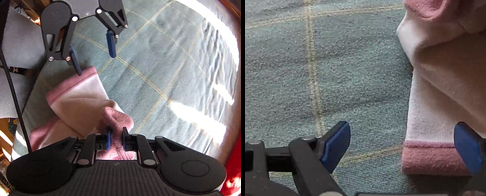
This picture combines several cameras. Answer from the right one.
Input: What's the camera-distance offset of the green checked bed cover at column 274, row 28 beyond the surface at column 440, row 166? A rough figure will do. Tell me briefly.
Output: 6 centimeters, approximately.
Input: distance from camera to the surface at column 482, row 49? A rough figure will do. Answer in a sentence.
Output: I'd estimate 20 centimeters.
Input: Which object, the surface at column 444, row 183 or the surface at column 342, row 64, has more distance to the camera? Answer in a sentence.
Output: The surface at column 342, row 64 is further.
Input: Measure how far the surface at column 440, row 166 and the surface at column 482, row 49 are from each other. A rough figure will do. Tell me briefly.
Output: 11 centimeters
